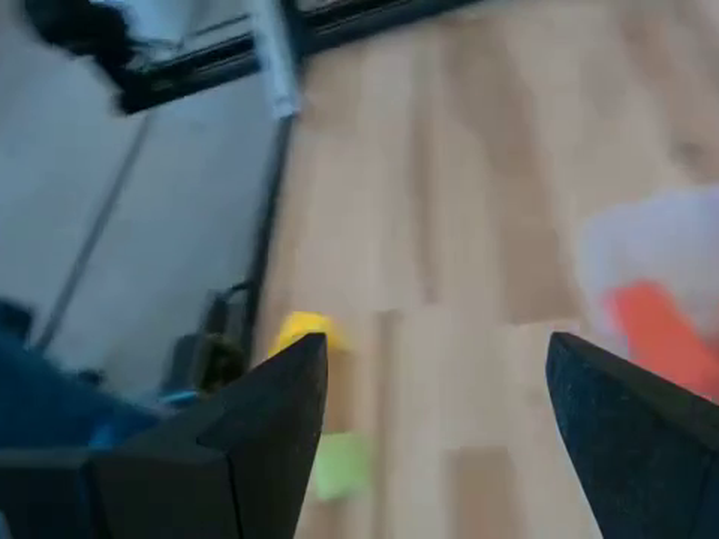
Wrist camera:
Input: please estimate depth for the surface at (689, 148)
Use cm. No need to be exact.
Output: ~33 cm.
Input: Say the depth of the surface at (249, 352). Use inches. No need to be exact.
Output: ~15 in.
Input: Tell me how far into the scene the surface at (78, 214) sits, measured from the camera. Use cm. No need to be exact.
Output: ~224 cm.
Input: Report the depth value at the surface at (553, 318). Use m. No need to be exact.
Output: ~0.30 m.
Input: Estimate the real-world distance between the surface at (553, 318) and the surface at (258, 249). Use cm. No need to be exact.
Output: ~26 cm.
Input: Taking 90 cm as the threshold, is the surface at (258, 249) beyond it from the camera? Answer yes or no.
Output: No.
